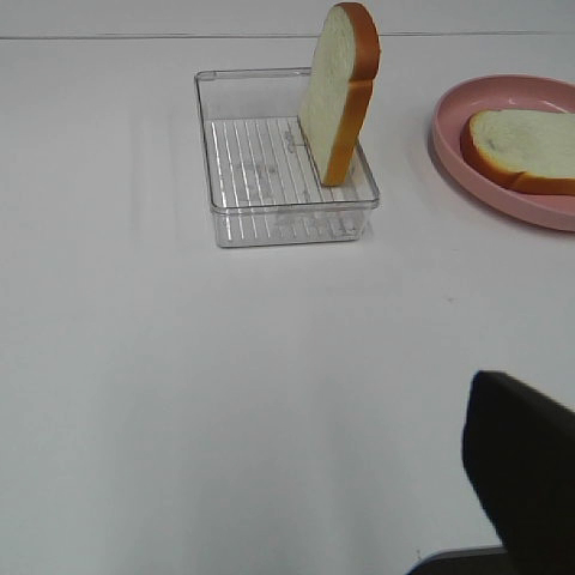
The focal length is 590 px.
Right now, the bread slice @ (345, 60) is 15.7 inches from the gripper tips.
